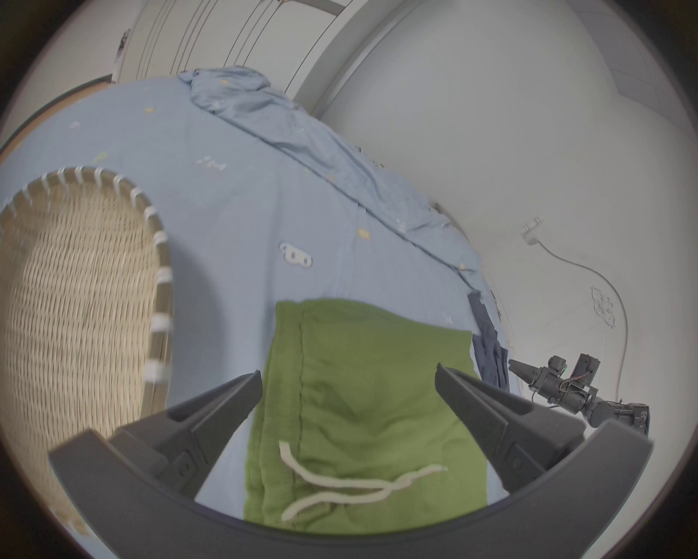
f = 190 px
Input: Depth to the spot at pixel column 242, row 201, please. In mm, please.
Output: 245 mm
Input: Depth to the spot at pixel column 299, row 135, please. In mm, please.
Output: 406 mm
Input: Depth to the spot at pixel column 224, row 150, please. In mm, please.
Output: 274 mm
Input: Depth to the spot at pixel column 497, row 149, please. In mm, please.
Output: 1035 mm
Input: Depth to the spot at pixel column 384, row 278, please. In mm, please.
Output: 361 mm
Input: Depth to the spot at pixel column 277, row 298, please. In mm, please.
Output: 208 mm
